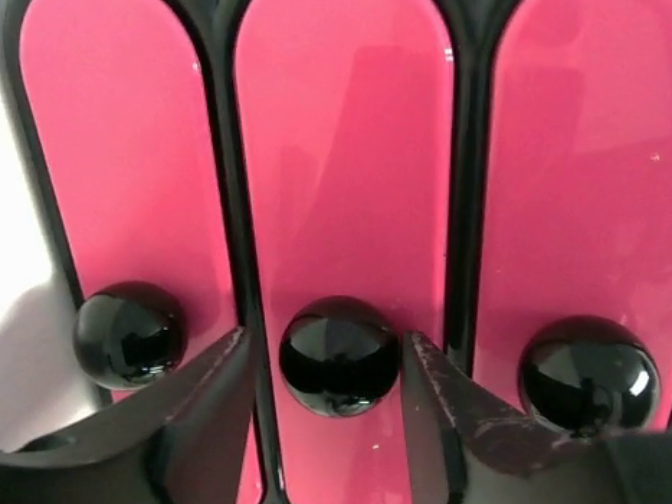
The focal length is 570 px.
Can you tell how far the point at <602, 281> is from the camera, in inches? Roughly 5.1 in.
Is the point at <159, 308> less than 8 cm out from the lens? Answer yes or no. No.
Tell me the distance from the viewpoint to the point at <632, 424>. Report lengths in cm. Roughly 12.2 cm.
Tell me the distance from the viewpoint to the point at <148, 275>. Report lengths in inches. Roughly 6.3 in.
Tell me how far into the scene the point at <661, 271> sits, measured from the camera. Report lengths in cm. Roughly 12.5 cm.
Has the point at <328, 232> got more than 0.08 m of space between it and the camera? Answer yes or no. Yes.
